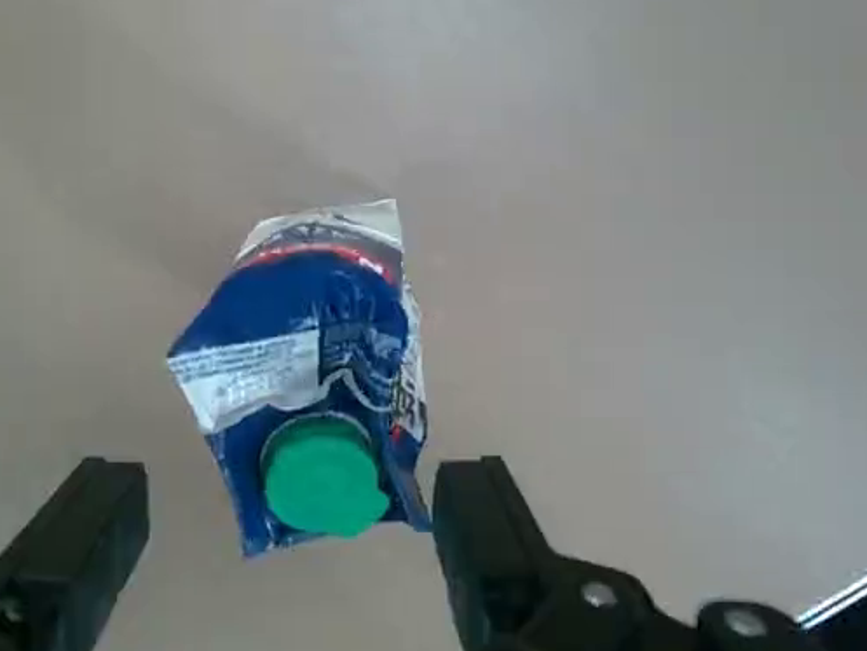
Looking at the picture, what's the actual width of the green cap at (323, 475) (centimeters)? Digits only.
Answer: 2.9
